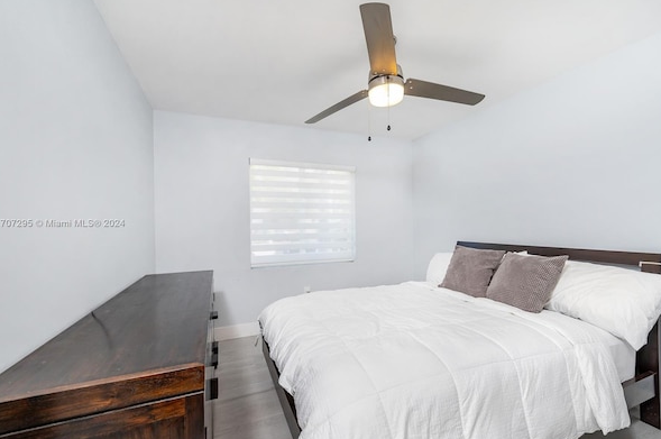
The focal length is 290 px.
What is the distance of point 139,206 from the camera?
254cm

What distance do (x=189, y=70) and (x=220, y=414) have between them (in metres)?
2.57

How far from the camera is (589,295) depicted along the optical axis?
5.71 feet

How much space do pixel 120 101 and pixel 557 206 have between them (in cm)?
350

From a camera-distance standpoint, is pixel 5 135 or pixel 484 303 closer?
pixel 5 135

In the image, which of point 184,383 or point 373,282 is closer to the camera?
point 184,383

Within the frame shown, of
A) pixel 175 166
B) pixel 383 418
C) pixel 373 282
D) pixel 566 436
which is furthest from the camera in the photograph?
pixel 373 282

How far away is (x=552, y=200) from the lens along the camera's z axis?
2458mm

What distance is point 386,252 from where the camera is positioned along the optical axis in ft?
13.6

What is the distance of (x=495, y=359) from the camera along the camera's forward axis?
1.32 meters

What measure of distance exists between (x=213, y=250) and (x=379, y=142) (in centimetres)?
260

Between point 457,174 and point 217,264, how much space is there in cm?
302

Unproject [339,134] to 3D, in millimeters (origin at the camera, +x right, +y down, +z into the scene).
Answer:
(129, -1132, 3886)

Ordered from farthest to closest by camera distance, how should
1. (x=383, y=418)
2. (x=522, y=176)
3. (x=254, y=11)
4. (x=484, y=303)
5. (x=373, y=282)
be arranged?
1. (x=373, y=282)
2. (x=522, y=176)
3. (x=484, y=303)
4. (x=254, y=11)
5. (x=383, y=418)

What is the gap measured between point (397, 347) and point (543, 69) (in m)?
2.49

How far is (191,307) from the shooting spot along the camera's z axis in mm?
1578

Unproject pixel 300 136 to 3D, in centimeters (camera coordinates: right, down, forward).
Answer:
(-37, -104, 369)

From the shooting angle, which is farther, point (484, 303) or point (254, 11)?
point (484, 303)

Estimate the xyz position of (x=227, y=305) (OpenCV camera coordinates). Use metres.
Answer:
(-1.17, 0.99, 3.35)

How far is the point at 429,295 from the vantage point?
2369 mm

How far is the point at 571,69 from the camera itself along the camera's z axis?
7.55 ft

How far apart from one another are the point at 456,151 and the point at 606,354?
254 centimetres

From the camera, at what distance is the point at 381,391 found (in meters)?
1.12
